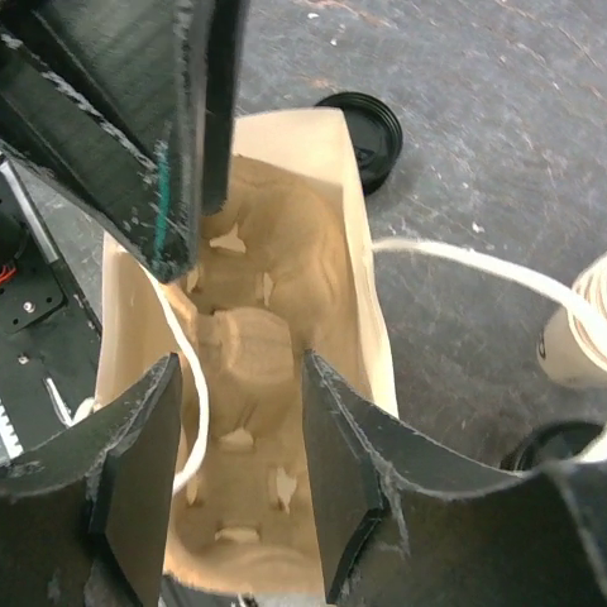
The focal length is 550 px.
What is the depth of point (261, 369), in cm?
24.9
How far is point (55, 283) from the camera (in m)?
0.557
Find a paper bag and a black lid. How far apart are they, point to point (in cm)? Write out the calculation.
Paper bag: at (273, 258), depth ~ 31.8 cm
Black lid: at (373, 125), depth ~ 51.4 cm
Gap across the image ~ 17.6 cm
Depth gap = 51.4 - 31.8 = 19.6 cm
Total distance = sqrt(gap across the image**2 + depth gap**2) = sqrt(17.6**2 + 19.6**2) = 26.3 cm
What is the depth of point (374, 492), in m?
0.068
